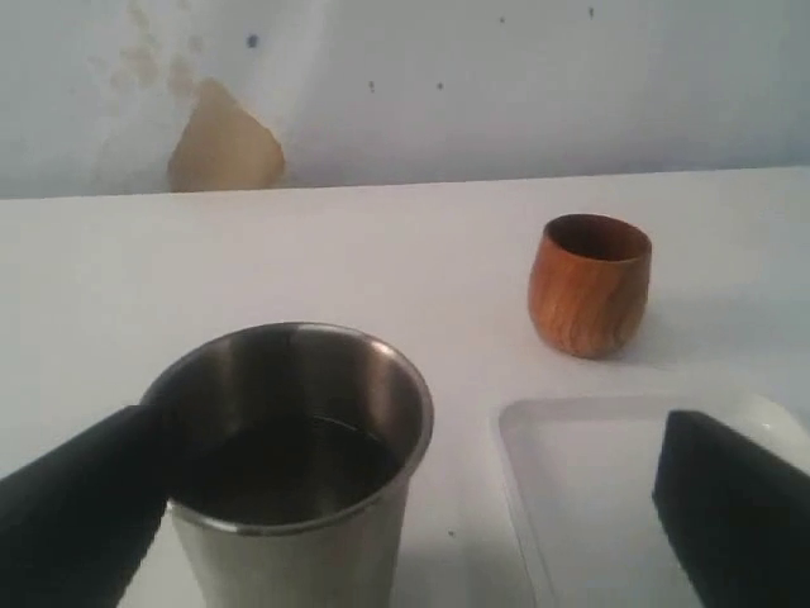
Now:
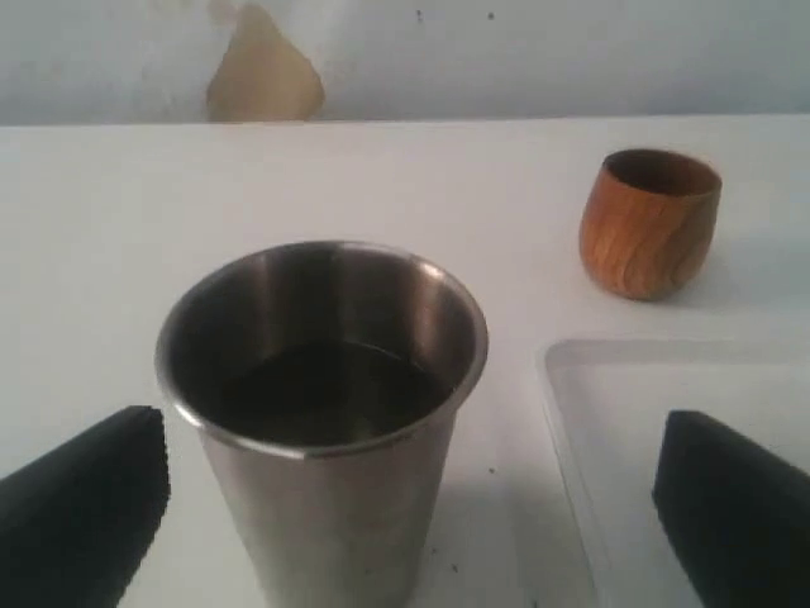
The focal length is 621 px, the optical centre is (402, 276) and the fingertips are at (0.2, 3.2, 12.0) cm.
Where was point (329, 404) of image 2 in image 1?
[296, 480]
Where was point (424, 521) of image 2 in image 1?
[385, 590]
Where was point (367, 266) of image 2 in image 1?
[323, 346]
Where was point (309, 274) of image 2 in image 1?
[270, 355]
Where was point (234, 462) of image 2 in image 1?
[203, 542]
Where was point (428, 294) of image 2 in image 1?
[379, 370]
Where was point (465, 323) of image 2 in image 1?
[413, 398]
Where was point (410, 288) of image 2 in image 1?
[363, 365]
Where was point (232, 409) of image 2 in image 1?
[202, 484]
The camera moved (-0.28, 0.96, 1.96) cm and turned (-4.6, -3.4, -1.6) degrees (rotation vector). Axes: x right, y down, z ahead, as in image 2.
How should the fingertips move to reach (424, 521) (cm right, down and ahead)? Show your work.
Same point in image 1: (385, 590)
Lens distortion: small, but the parallax is too slight for a reliable depth
Estimated depth ≈ 20.2 cm
Right of the camera = (x − centre x) × depth ÷ focal length = (424 − 402) × 20.2 ÷ 621 = 0.7 cm
Down from the camera = (y − centre y) × depth ÷ focal length = (521 − 276) × 20.2 ÷ 621 = 8.0 cm
Offset = (right, down, depth) − fingertips = (0.7, 8.0, 20.2) − (0.2, 3.2, 12.0) = (0.5, 4.8, 8.2) cm
Between the fingers? no
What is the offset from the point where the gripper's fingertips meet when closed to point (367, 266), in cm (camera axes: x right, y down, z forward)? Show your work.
Same point in image 1: (323, 346)
Lens distortion: small
With the camera's turn undone = (323, 346) rotated by (4.6, 3.4, 1.6) degrees = (359, 294)
Disparity in y = 294 − 266 = 28 px
Pixels from centre = 294 − 276 = 18 px
Depth = (focal length × move down − pixels from centre × move ahead) ÷ disparity = (621 × 0.96 − 18 × 1.96) ÷ 28 = (596.16 − 35.28) ÷ 28 = 560.88 ÷ 28 = 20.0 cm
Right of the camera = (x − centre x) × depth ÷ focal length = (367 − 402) × 20.0 ÷ 621 = -1.1 cm
Down from the camera = (y − centre y) × depth ÷ focal length = (266 − 276) × 20.0 ÷ 621 = -0.3 cm
Offset = (right, down, depth) − fingertips = (-1.1, -0.3, 20.0) − (0.2, 3.2, 12.0) = (-1.3, -3.5, 8.0) cm
Between the fingers? no
